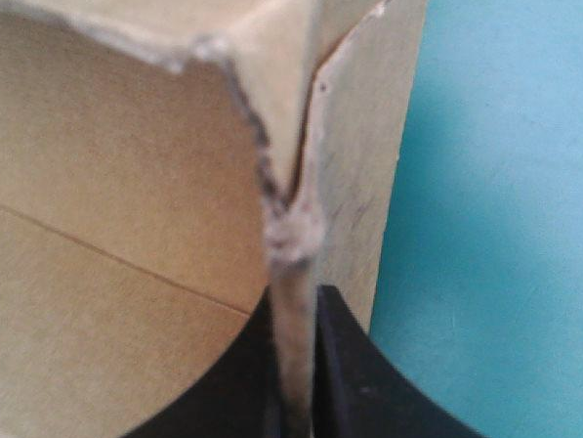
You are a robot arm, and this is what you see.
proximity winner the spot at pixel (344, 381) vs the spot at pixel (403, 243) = The spot at pixel (344, 381)
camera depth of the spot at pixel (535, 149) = 8 inches
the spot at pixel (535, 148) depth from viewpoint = 8 inches
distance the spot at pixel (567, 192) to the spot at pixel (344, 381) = 6 inches
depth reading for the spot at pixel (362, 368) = 3 inches
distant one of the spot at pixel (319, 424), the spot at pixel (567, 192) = The spot at pixel (567, 192)
